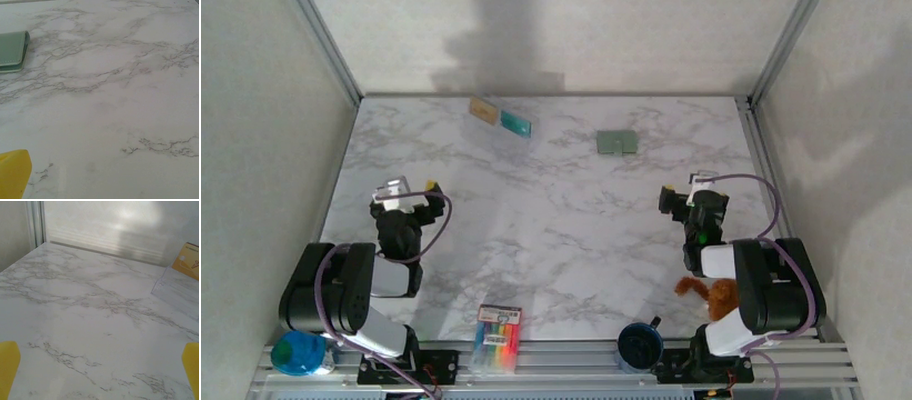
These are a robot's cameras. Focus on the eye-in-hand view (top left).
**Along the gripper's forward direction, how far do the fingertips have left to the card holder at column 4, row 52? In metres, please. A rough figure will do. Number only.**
0.17

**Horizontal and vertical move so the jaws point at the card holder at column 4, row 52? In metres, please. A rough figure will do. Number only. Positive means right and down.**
(-0.15, -0.02)

